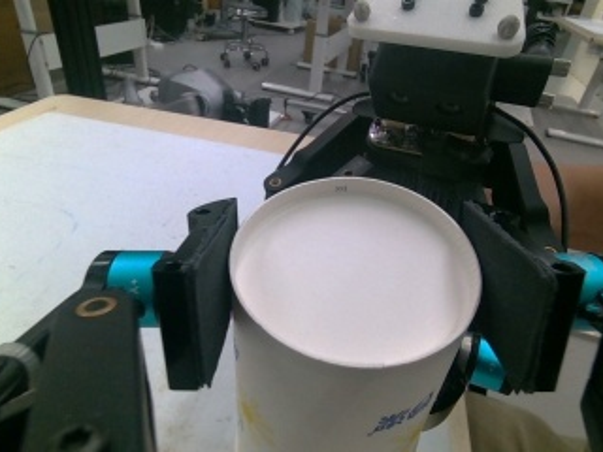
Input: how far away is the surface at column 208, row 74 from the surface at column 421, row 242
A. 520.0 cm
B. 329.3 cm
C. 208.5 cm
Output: C
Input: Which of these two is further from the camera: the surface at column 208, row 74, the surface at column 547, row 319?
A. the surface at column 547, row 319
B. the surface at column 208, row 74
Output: B
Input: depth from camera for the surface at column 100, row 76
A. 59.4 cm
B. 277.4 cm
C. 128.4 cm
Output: C
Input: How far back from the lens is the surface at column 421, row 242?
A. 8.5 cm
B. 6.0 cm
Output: A
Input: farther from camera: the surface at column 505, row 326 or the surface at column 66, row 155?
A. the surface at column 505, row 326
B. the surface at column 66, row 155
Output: B
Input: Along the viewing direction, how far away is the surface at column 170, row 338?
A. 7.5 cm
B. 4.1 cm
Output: A
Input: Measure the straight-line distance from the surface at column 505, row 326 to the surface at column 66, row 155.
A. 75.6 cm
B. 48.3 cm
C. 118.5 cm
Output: B
